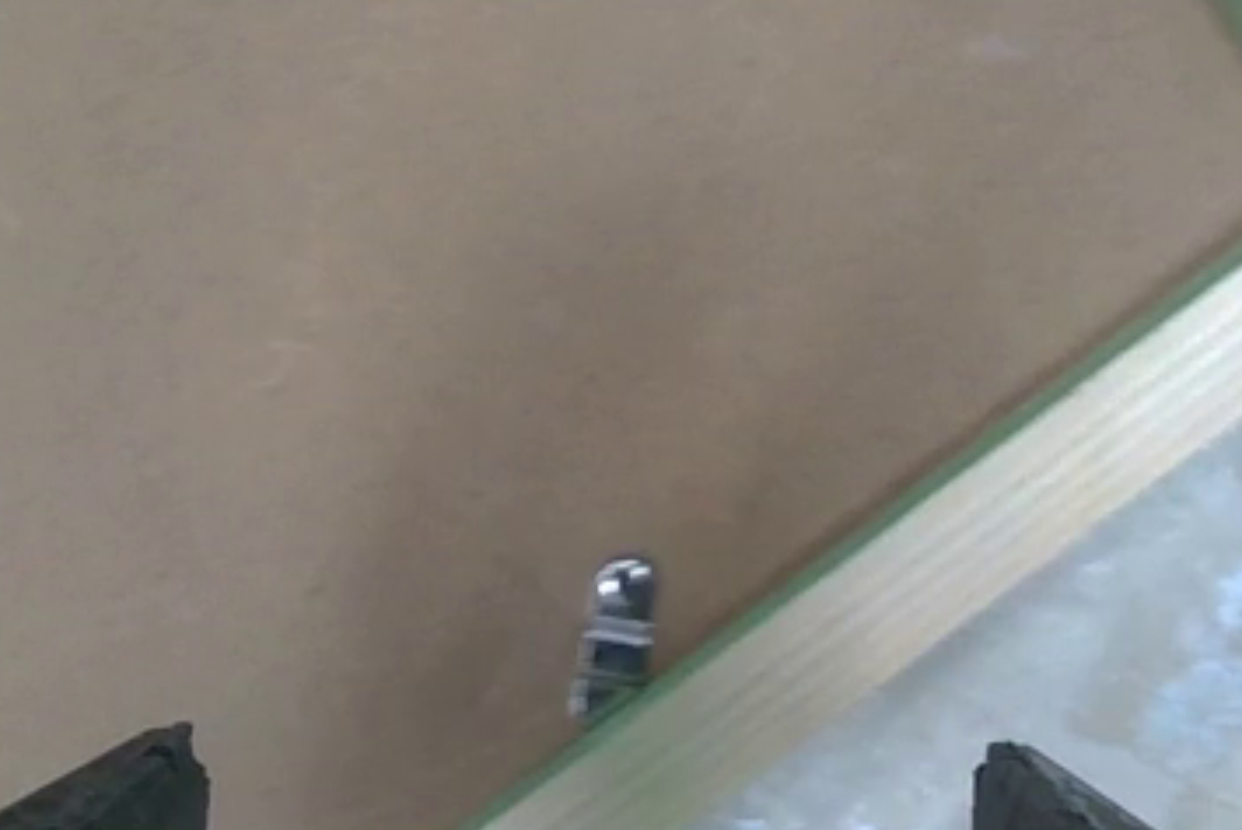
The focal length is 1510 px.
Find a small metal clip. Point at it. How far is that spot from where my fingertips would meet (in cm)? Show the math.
Where the fingertips would meet: at (589, 776), depth ≈ 14.8 cm
Small metal clip: at (617, 632), depth ≈ 18.8 cm
Forward = object depth − fingertip depth = 18.8 − 14.8 = 4.0 cm
Right of the fingertips ≈ 0.1 cm
Down from the fingertips ≈ -1.1 cm
Distance = √(forward² + right² + down²) = √(4.0² + 0.1² + (-1.1)²) = 4.1 cm
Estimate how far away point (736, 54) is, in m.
0.18
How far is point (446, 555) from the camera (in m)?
0.19
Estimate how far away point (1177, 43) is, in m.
0.18
